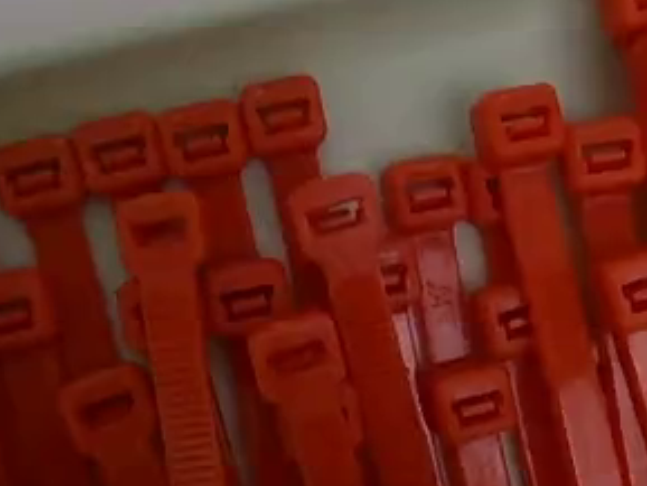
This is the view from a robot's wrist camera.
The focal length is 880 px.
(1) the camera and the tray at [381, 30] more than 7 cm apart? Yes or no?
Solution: yes
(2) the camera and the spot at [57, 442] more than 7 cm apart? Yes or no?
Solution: yes
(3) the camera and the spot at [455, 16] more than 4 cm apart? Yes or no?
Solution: yes
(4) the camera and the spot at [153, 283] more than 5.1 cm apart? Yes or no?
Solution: yes
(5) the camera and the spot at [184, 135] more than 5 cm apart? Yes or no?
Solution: yes
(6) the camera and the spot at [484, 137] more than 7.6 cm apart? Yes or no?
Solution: yes
